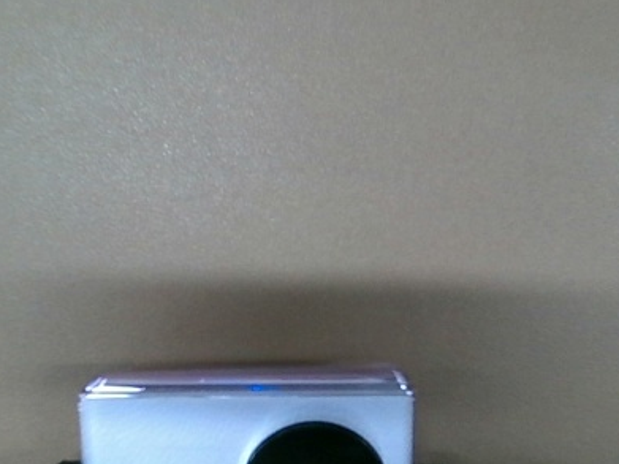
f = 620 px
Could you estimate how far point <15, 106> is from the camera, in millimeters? about 150 mm
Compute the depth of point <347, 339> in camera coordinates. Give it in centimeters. about 15.6 cm
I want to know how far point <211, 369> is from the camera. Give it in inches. about 5.8 in
